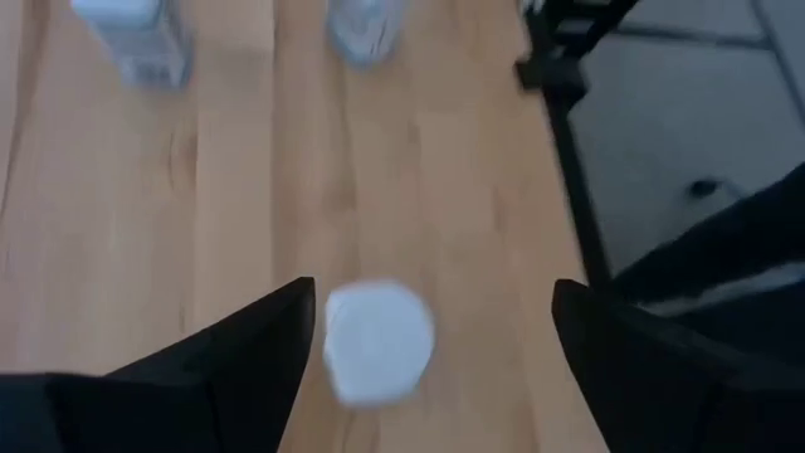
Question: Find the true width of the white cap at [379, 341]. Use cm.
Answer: Around 4.1 centimeters.

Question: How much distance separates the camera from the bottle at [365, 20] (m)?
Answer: Around 0.246 meters.

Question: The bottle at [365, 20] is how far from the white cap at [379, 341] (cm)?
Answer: Around 19.3 centimeters.

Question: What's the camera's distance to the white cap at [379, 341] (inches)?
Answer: Around 6.1 inches.

